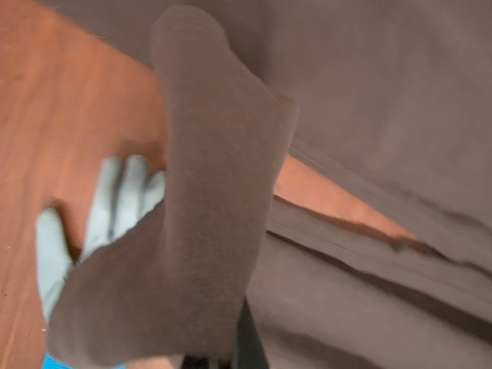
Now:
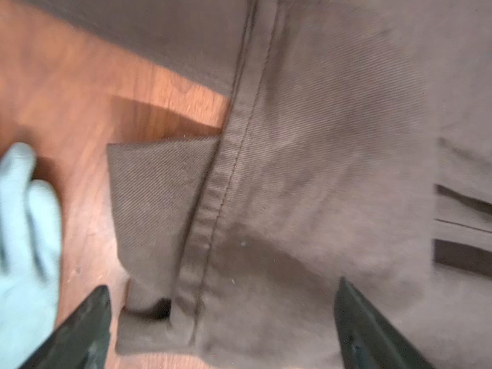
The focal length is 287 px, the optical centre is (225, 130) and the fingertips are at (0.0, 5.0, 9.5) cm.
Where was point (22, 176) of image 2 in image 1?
[161, 192]
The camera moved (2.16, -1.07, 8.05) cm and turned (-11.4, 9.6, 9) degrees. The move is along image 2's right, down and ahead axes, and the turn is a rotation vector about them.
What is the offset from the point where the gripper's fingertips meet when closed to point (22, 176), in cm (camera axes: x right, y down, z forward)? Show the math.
In image 1: (161, 192)
Lens distortion: small
Without the rotation = (161, 192) rotated by (11.4, -9.6, -9) degrees = (117, 149)
Parallax in x = 117 - 22 = 95 px
Pixels from centre = 117 - 225 = -108 px
Depth = (focal length * move right - pixels from centre * move ahead) / parallax = (287 * 2.16 - (-108) * 8.05) / 95 = (619.92 - (-869.4)) / 95 = 1489.32 / 95 = 15.7 cm
Right of the camera: about -11.1 cm
Down from the camera: about 2.3 cm
From the fingertips = (right, down, depth) - fingertips = (-11.1, 2.3, 15.7) - (0.0, 5.0, 9.5) = (-11.1, -2.7, 6.2) cm
Would the fingertips close on that exact spot? no
